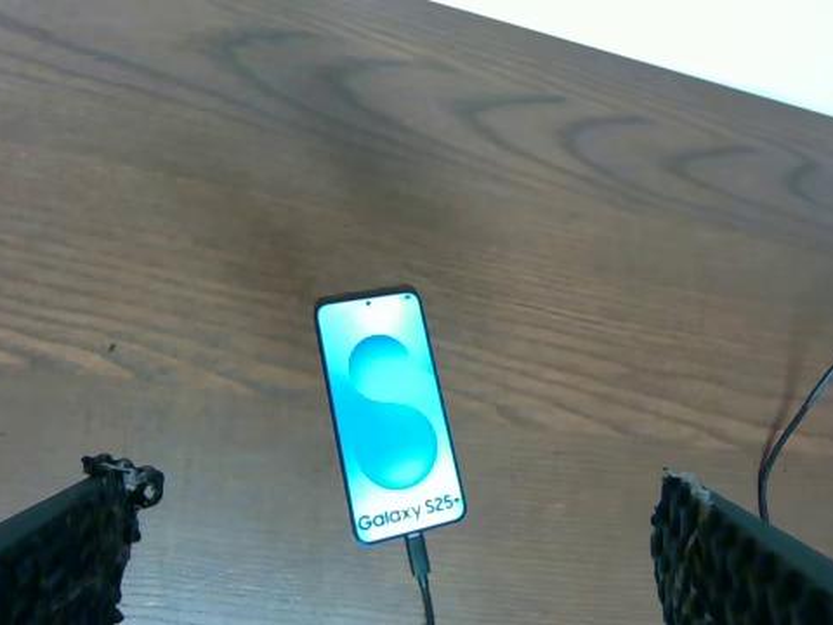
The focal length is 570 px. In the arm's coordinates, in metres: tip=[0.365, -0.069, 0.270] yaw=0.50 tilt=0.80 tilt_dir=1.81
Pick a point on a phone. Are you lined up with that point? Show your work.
Phone: pixel (405, 493)
Spot straight below the gripper: (283, 497)
Gap right in the image ≈ 0.076 m
Gap up in the image ≈ 0.003 m
Image right, in the arm's axes = (cos(yaw), sin(yaw)) = (cos(0.50), sin(0.50)) = (0.878, 0.479)
Image up, in the arm's axes = (-sin(yaw), cos(yaw)) = (-0.479, 0.878)
Move = gap right · image right + gap up · image up = 0.076 · (0.878, 0.479) + 0.003 · (-0.479, 0.878) = (0.065, 0.039) m
Target = tip + move = (0.365, -0.069) + (0.065, 0.039) = (0.430, -0.030) m
Distance to move = √(0.065² + 0.039²) = 0.076 m
Lined up (within 0.02 m)? 0.076 ≥ 0.02, so no
